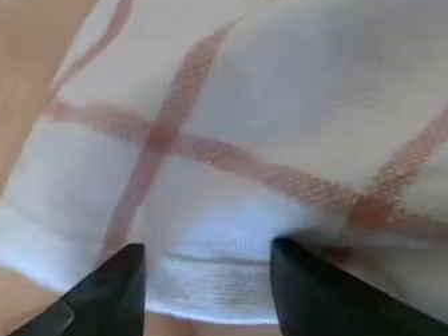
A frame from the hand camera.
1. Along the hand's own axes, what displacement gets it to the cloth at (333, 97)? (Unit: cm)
3.2 cm right, 3.9 cm up, 1.5 cm forward.
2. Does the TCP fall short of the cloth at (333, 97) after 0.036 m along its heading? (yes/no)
No.
